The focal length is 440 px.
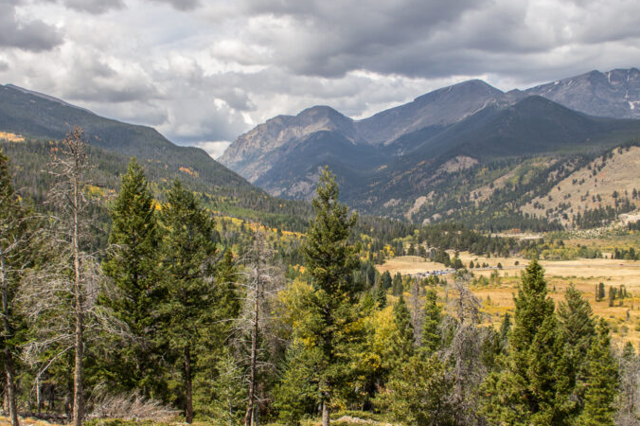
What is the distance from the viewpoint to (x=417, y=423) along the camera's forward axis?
2950cm

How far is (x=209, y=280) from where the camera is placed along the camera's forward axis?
27895mm

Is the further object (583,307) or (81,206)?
(583,307)

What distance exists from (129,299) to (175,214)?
19.4ft

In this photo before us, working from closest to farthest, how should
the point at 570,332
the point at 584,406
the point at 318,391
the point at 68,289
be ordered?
the point at 68,289
the point at 318,391
the point at 584,406
the point at 570,332

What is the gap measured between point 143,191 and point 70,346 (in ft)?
43.6

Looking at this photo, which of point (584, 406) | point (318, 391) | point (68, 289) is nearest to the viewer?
point (68, 289)

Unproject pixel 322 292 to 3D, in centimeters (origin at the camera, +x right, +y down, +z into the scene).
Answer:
(9, 472, 2572)

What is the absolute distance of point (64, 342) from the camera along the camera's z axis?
19.9 meters

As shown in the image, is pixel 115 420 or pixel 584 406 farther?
pixel 584 406

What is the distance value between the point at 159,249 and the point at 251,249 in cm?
1031

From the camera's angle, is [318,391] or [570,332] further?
[570,332]

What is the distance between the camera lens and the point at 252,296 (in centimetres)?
2024

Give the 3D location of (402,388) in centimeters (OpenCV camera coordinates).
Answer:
(551, 1186, 2917)

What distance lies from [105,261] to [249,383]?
42.4ft

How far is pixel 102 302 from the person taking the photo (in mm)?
25930

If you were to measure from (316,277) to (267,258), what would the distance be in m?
6.44

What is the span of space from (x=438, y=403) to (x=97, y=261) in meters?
23.7

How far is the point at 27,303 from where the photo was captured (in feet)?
66.2

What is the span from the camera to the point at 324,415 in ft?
85.3

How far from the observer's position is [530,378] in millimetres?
22329

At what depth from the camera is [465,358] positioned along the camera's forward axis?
2934 centimetres

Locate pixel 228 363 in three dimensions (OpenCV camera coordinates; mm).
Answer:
(-5387, 8836, 25118)
